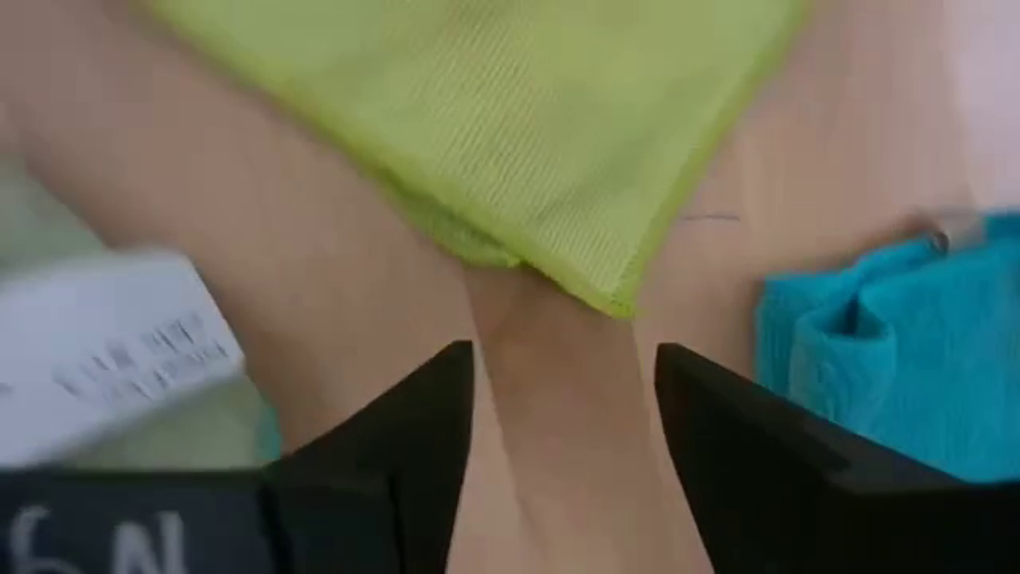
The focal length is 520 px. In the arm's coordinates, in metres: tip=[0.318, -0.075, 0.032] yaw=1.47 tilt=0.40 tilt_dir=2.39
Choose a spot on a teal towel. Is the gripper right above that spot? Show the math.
Teal towel: at (867, 359)
Spot straight below the gripper: (507, 341)
Gap right in the picture: about 0.096 m
Gap up in the picture: about -0.004 m
Picture right, in the arm's axes = (cos(yaw), sin(yaw)) = (cos(1.47), sin(1.47)) = (0.101, 0.995)
Picture up, in the arm's axes = (-sin(yaw), cos(yaw)) = (-0.995, 0.101)
Move = gap right * picture right + gap up * picture up = 0.096 * (0.101, 0.995) + (-0.004) * (-0.995, 0.101) = (0.014, 0.095) m
New position = tip + move = (0.318, -0.075) + (0.014, 0.095) = (0.332, 0.020) m
Distance to move = sqrt(0.014^2 + 0.095^2) = 0.096 m
Lined up (within 0.02 m)? 0.096 >= 0.02, so no
